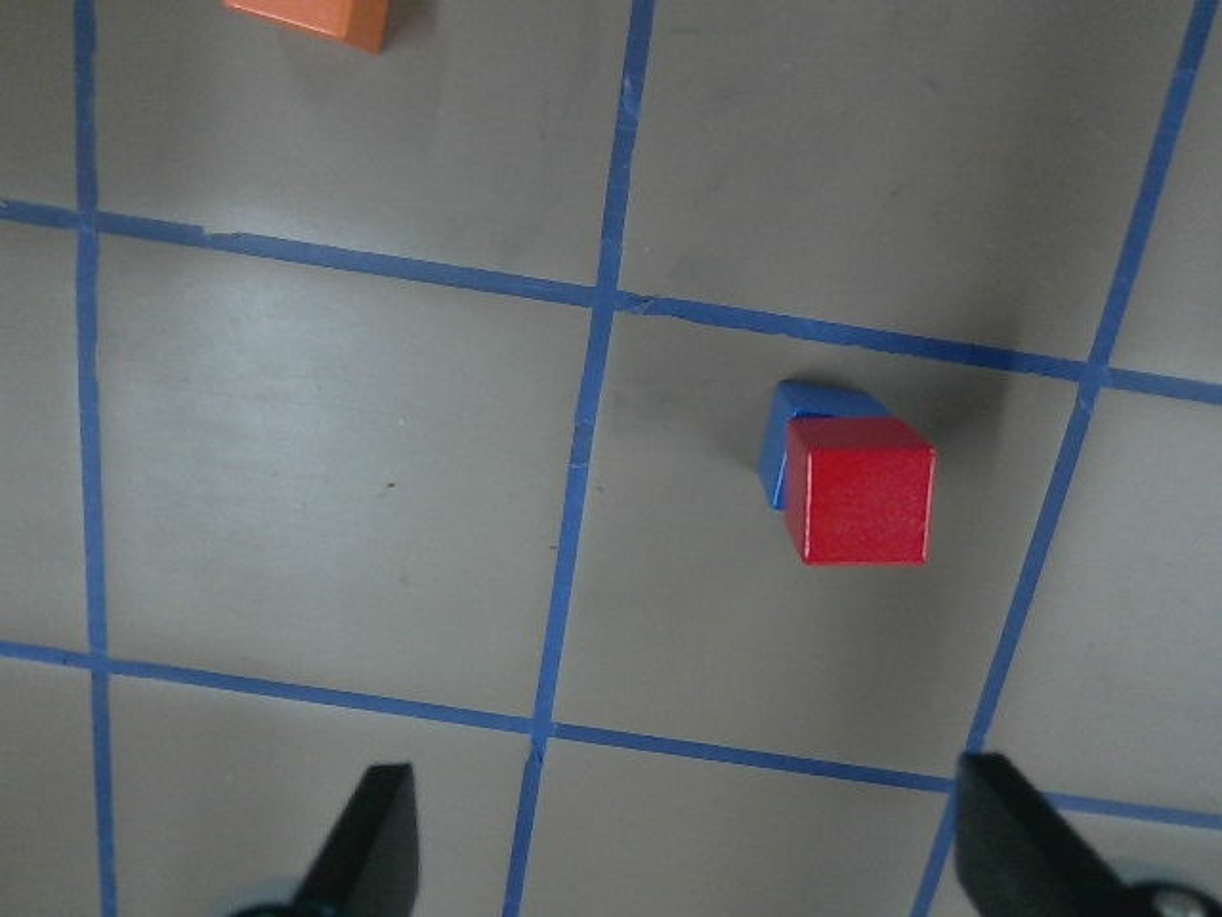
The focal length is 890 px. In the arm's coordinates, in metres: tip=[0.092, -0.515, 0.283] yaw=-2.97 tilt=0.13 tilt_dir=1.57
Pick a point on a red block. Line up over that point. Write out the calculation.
Red block: at (860, 472)
Going straight down, the gripper lands at: (651, 436)
Error right in the image ≈ 0.078 m
Error up in the image ≈ 0.006 m, ignoring height (the point only appears below the landing spot because of the viewpoint)
Image right, in the arm's axes = (cos(yaw), sin(yaw)) = (cos(-2.97), sin(-2.97)) = (-0.985, -0.171)
Image up, in the arm's axes = (-sin(yaw), cos(yaw)) = (0.171, -0.985)
Move = error right * image right + error up * image up = 0.078 * (-0.985, -0.171) + 0.006 * (0.171, -0.985) = (-0.076, -0.019) m
Goal = tip + move = (0.092, -0.515) + (-0.076, -0.019) = (0.016, -0.534) m
Distance to move = sqrt((-0.076)^2 + (-0.019)^2) = 0.078 m
Already lined up (within 0.02 m)? 0.078 >= 0.02, so no
